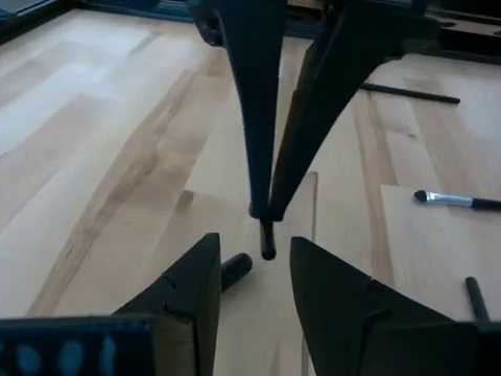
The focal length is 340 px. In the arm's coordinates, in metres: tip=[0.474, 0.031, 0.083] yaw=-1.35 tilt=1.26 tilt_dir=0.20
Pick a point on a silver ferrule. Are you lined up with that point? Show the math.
Silver ferrule: at (438, 198)
Going straight down, the gripper lands at: (241, 349)
Error right in the picture: about 0.136 m
Error up in the picture: about 0.102 m
Picture right, in the arm's axes = (cos(yaw), sin(yaw)) = (cos(-1.35), sin(-1.35)) = (0.219, -0.976)
Picture up, in the arm's axes = (-sin(yaw), cos(yaw)) = (0.976, 0.219)
Move = error right * picture right + error up * picture up = 0.136 * (0.219, -0.976) + 0.102 * (0.976, 0.219) = (0.129, -0.110) m
Target = tip + move = (0.474, 0.031) + (0.129, -0.110) = (0.603, -0.079) m
Distance to move = sqrt(0.129^2 + (-0.110)^2) = 0.170 m
Lined up (within 0.02 m)? 0.170 >= 0.02, so no
